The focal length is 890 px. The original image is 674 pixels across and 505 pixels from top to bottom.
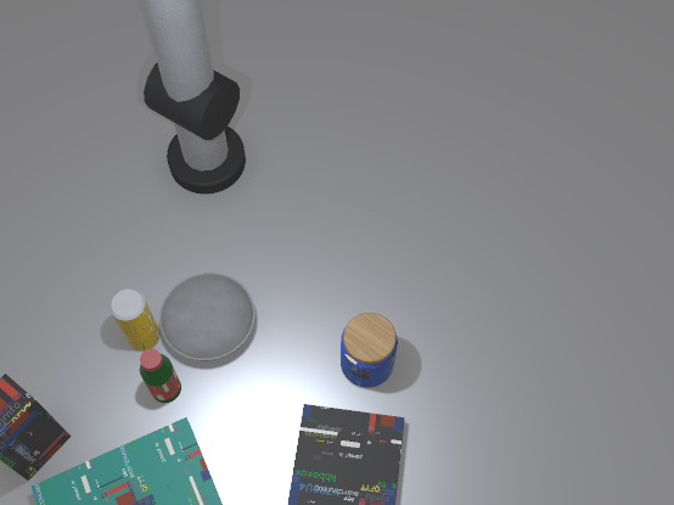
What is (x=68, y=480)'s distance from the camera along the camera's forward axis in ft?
4.29

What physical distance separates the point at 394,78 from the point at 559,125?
0.32m

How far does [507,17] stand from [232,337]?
84.3 cm

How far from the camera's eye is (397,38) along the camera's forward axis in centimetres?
172.0

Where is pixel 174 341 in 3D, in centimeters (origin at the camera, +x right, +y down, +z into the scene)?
(-25.7, 14.1, 141.2)

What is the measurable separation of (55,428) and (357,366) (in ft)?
1.47

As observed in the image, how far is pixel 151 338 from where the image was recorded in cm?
140.1

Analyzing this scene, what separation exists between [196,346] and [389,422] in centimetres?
33.2

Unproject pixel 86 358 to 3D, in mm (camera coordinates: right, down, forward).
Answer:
(-398, 168, 1421)

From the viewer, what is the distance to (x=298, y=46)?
5.608 ft

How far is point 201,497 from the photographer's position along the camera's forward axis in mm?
1296

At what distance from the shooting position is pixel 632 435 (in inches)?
53.84

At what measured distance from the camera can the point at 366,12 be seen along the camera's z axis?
5.738ft

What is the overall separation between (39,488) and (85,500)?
71 millimetres

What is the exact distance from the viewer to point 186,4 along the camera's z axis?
1.19 m

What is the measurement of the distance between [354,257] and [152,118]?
1.521 feet

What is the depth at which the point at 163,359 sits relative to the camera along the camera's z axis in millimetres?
1300

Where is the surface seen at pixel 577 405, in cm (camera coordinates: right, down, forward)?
(37.6, 24.0, 138.8)
